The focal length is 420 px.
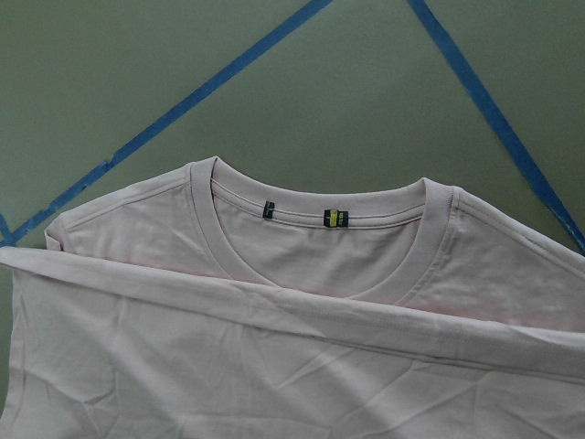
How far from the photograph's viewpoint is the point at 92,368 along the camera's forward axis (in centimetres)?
35.4

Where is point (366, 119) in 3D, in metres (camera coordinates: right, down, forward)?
(0.050, -0.068, 0.292)

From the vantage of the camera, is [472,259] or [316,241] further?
[316,241]

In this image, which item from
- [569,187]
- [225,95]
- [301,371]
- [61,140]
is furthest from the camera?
[61,140]

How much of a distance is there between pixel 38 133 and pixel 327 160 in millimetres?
264

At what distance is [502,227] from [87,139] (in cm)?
32.9

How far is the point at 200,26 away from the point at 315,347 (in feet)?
0.85

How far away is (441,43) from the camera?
278 millimetres

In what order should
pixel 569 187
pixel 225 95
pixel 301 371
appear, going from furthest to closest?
1. pixel 225 95
2. pixel 301 371
3. pixel 569 187

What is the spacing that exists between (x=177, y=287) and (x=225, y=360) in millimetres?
67

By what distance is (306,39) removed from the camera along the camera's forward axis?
0.30 m

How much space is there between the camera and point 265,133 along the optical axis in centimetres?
31.3

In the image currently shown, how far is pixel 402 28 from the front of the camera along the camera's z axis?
0.28 meters

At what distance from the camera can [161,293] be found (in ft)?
1.10

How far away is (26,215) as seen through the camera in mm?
378

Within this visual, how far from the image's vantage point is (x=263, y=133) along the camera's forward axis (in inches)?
12.34

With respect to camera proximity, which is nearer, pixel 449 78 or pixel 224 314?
pixel 449 78

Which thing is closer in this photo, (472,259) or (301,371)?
(472,259)

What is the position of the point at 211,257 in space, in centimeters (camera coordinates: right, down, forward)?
(-6.3, 3.0, 32.5)

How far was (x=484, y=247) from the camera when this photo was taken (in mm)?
269

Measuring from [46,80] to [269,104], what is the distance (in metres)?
0.21

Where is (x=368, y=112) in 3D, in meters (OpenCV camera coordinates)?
(0.052, -0.072, 0.291)

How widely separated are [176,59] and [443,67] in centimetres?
20.1
